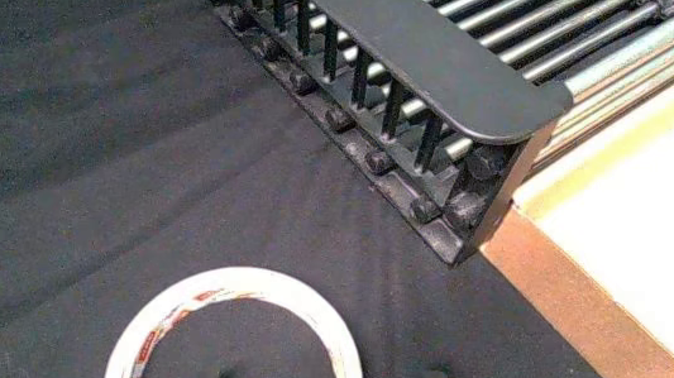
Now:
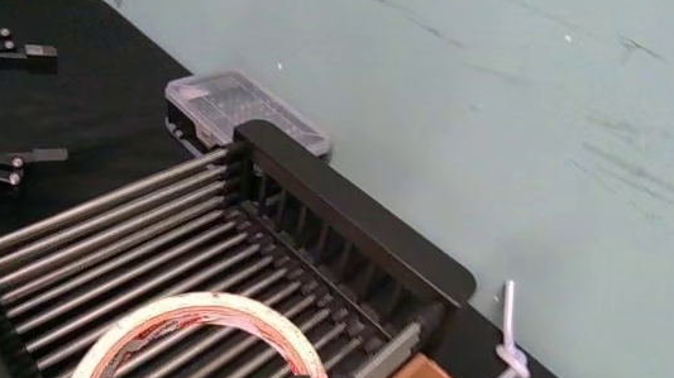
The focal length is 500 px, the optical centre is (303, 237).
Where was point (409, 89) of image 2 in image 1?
out of view
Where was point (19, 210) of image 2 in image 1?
out of view
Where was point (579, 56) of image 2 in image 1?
out of view
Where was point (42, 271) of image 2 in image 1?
out of view
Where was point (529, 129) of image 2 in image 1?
out of view
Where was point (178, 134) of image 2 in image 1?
out of view
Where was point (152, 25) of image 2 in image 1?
out of view
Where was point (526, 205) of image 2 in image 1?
out of view
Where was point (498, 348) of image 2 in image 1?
out of view
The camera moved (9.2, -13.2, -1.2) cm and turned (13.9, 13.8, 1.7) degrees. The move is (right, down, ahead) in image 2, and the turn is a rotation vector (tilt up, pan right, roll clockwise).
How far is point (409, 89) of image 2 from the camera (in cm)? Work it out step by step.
In image 1: out of view, so can't triangulate
Estimated depth ~ 37.5 cm
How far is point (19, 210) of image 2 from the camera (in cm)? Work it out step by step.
In image 1: out of view, so can't triangulate
Estimated depth ~ 40.6 cm
